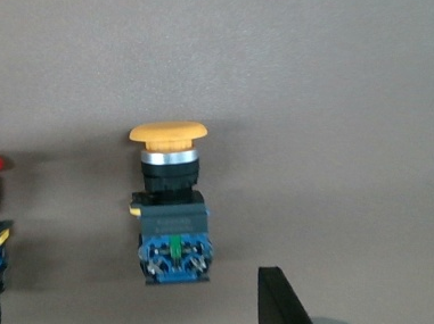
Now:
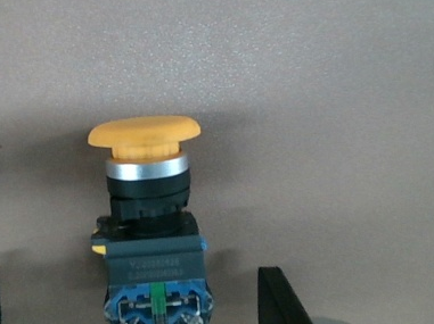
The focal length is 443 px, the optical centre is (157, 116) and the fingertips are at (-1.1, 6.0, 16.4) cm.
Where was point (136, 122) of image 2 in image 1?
[162, 125]
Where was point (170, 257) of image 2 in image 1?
[184, 218]
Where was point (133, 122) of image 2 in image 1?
[160, 125]
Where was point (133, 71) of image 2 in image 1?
[160, 88]
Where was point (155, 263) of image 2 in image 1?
[174, 221]
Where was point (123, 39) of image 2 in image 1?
[153, 65]
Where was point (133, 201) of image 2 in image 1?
[160, 179]
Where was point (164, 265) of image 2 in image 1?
[180, 223]
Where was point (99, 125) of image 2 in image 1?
[137, 126]
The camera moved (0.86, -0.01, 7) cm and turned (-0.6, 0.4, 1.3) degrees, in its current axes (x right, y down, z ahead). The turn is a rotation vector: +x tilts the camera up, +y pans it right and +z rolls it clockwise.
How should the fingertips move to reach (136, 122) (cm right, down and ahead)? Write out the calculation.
In image 1: (162, 125)
Lens distortion: small
With the camera's turn undone = (162, 125) rotated by (0.6, -0.4, -1.3) degrees = (159, 120)
Disparity in x = 159 - 136 = 23 px
Pixels from centre = 159 - 157 = 2 px
Depth = (focal length * move right - pixels from centre * move ahead) / disparity = (443 * 0.86 - 2 * 7) / 23 = (380.98 - 14) / 23 = 366.98 / 23 = 16.0 cm
Right of the camera = (x - centre x) * depth / focal length = (136 - 157) * 16.0 / 443 = -0.8 cm
Down from the camera = (y - centre y) * depth / focal length = (122 - 116) * 16.0 / 443 = 0.2 cm
Offset = (right, down, depth) - fingertips = (-0.8, 0.2, 16.0) - (-1.1, 6.0, 16.4) = (0.3, -5.8, -0.4) cm
Between the fingers? no
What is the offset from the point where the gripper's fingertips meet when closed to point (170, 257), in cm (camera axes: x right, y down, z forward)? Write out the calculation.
In image 1: (184, 218)
Lens distortion: small
With the camera's turn undone = (184, 218) rotated by (0.6, -0.4, -1.3) degrees = (183, 212)
Disparity in y = 212 - 257 = -45 px
Pixels from centre = 212 - 116 = 96 px
Depth = (focal length * move down - pixels from centre * move ahead) / disparity = (443 * (-0.01) - 96 * 7) / (-45) = (-4.43 - 672) / (-45) = -676.43 / (-45) = 15.0 cm
Right of the camera = (x - centre x) * depth / focal length = (170 - 157) * 15.0 / 443 = 0.4 cm
Down from the camera = (y - centre y) * depth / focal length = (257 - 116) * 15.0 / 443 = 4.8 cm
Offset = (right, down, depth) - fingertips = (0.4, 4.8, 15.0) - (-1.1, 6.0, 16.4) = (1.5, -1.2, -1.4) cm
Between the fingers? maybe
